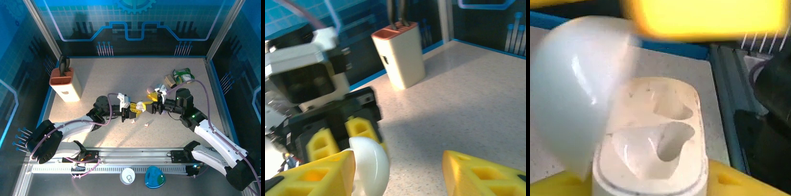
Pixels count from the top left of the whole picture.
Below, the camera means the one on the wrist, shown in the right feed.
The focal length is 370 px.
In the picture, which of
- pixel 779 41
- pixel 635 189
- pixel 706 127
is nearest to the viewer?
pixel 635 189

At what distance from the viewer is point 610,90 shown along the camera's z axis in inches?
2.64

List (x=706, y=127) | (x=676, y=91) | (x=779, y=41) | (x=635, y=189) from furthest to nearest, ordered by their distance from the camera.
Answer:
(x=779, y=41)
(x=706, y=127)
(x=676, y=91)
(x=635, y=189)

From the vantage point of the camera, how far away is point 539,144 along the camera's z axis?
41.2cm

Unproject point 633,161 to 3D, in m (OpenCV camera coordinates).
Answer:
(-0.005, 0.011, 0.065)

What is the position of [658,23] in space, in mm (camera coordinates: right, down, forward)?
(0, -15, 73)

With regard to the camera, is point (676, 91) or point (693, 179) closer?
point (693, 179)

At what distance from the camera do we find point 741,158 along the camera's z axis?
1.528 feet

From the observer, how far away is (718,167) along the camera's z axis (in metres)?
0.085

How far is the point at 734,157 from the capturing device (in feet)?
1.528

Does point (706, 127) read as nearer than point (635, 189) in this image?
No

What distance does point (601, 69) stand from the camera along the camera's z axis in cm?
6.7

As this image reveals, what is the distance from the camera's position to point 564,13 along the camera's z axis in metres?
0.692

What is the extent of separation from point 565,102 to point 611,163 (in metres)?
0.013

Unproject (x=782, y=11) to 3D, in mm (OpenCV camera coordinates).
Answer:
(27, -19, 83)

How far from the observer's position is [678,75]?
59.5cm

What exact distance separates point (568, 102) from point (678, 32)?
0.089 ft

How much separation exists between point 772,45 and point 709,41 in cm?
12.0

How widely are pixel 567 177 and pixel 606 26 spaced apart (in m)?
0.032

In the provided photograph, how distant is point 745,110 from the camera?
53.7 cm

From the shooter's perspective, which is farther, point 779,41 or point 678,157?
point 779,41

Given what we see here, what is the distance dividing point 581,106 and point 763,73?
34.8cm
